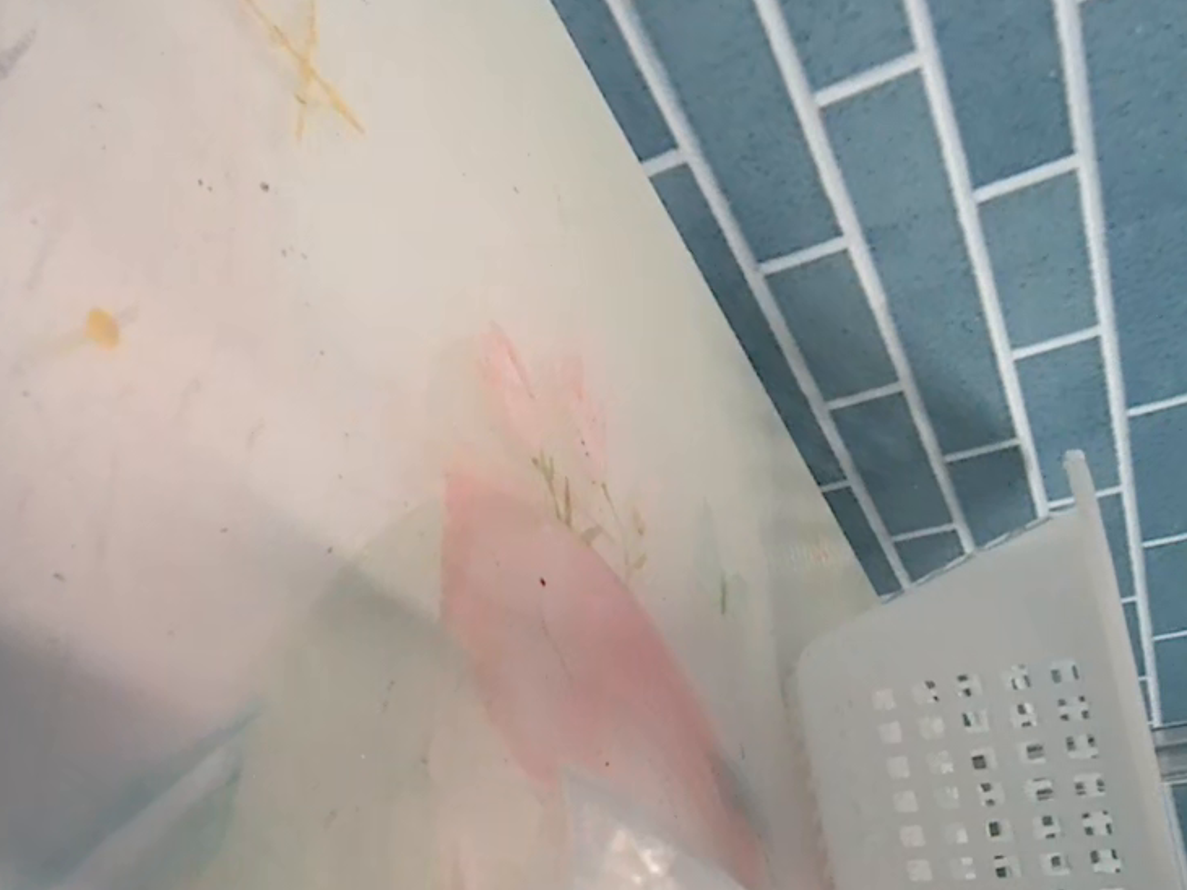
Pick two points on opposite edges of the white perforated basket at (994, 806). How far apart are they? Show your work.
Real span ~ 10.4 cm
Edges: (823, 821), (1150, 744)
Span in the image = sqrt((1150 - 823)**2 + (821 - 744)**2) = 336 px
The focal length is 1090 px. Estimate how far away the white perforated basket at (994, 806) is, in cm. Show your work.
Depth = focal length * real span / span in the image = 1090 * 10.4 / 336 = 33.7 cm
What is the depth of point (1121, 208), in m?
0.39
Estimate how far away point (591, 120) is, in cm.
30.3
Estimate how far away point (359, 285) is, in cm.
18.6
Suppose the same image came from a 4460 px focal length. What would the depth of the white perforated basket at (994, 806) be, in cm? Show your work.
Depth = focal length * real span / span in the image = 4460 * 10.4 / 336 = 138.0 cm
